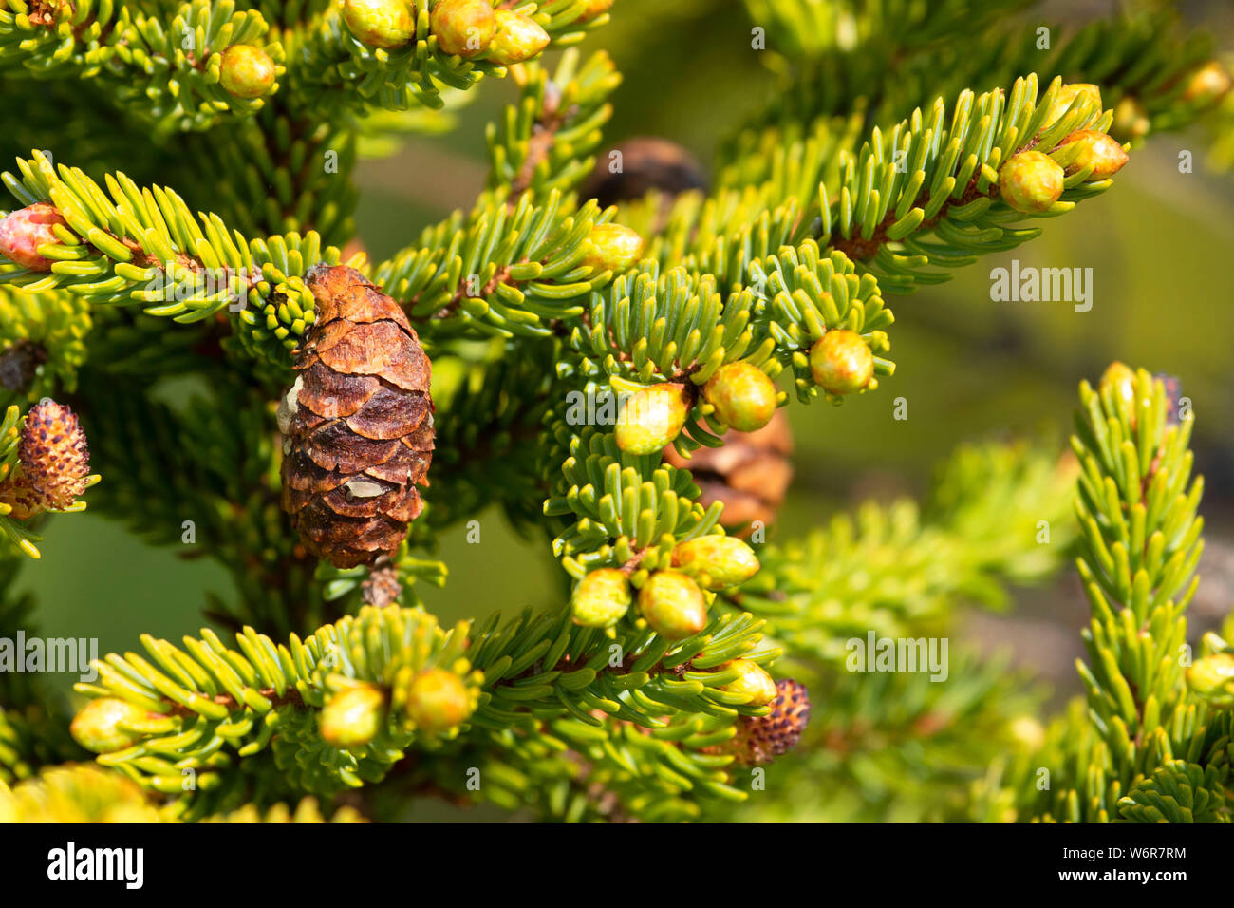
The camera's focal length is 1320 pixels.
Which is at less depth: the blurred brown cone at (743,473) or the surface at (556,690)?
The surface at (556,690)

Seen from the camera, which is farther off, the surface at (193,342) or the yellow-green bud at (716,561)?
The surface at (193,342)

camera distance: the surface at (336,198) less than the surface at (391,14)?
No

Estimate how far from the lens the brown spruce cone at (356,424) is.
Roughly 5.3 inches

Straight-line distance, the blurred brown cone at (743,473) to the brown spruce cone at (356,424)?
Roughly 2.4 inches

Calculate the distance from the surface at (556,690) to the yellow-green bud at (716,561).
Roughly 0.9 inches

